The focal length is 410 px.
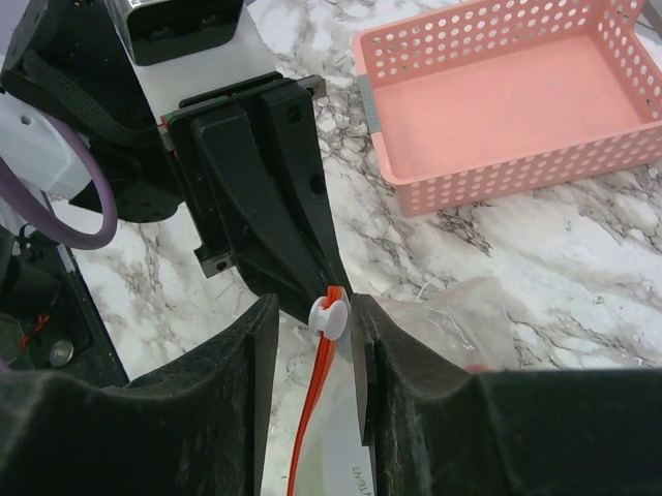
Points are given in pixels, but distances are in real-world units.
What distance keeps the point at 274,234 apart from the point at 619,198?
1.268 feet

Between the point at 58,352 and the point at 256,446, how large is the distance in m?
0.465

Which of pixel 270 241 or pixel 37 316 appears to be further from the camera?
pixel 37 316

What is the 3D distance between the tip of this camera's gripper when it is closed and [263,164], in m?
0.065

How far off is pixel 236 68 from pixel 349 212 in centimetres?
29.5

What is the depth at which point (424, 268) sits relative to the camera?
41.6cm

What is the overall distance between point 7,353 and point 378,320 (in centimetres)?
54.8

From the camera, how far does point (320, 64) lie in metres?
0.561

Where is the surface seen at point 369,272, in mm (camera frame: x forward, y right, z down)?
(426, 38, 23)

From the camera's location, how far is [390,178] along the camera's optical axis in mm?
369

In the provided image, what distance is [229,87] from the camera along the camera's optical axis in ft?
0.568

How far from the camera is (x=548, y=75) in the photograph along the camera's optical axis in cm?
47.3

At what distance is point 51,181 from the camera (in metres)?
0.251

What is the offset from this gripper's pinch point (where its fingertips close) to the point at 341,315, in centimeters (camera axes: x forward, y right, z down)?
(2.4, 1.1, 1.0)

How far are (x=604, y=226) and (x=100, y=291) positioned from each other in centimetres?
55.8

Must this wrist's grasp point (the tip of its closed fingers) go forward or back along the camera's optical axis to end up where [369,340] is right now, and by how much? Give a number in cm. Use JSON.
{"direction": "back", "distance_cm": 5.2}

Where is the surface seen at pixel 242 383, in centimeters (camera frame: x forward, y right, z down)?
(8.7, -1.9, 2.9)

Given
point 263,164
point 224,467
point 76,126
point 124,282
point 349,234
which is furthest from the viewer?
point 124,282

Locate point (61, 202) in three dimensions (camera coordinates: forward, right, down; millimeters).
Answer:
(561, -378, -67)

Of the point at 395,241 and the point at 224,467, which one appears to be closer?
the point at 224,467

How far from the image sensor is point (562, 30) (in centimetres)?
48.1

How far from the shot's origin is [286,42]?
1.946 ft

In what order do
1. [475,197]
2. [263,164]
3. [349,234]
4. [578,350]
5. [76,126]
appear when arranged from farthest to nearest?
[349,234] > [475,197] > [578,350] > [76,126] > [263,164]

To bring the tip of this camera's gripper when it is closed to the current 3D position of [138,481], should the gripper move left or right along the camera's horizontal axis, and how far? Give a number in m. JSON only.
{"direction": "left", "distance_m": 0.016}

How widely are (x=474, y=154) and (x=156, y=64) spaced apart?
372 mm

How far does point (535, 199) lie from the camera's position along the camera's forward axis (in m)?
0.419

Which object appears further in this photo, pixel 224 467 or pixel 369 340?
pixel 369 340
